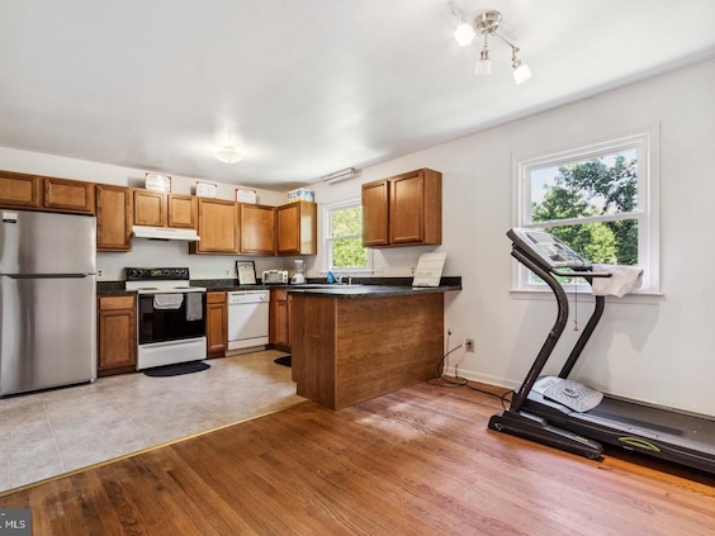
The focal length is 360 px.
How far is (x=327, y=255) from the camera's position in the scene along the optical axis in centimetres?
557

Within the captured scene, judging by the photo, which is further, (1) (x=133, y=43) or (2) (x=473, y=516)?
(1) (x=133, y=43)

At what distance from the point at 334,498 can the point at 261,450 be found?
0.69m

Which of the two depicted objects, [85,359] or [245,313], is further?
[245,313]

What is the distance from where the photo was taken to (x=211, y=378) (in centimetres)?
385

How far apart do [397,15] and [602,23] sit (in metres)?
1.20

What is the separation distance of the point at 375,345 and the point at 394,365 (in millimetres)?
353

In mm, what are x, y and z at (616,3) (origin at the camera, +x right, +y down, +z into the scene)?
(1378, -1411, 1953)

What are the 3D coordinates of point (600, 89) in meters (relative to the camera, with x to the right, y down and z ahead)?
(1.90, -1.40, 2.87)

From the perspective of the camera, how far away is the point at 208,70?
2492mm

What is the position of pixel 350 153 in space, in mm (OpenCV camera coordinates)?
(-90, -1366, 4315)

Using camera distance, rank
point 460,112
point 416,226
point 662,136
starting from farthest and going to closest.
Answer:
point 416,226 → point 460,112 → point 662,136

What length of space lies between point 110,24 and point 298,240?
3.62 m

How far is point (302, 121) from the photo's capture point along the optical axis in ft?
11.0

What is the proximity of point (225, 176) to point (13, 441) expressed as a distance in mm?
3830

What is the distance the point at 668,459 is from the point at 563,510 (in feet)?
2.69

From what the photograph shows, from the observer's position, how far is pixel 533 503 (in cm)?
178

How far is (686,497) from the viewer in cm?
185

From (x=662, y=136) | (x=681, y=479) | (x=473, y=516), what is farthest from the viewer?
(x=662, y=136)

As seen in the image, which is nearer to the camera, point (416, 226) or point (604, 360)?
point (604, 360)

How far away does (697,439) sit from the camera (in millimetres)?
2113

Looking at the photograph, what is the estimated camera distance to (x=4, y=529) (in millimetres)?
1450

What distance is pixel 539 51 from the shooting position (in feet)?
7.73
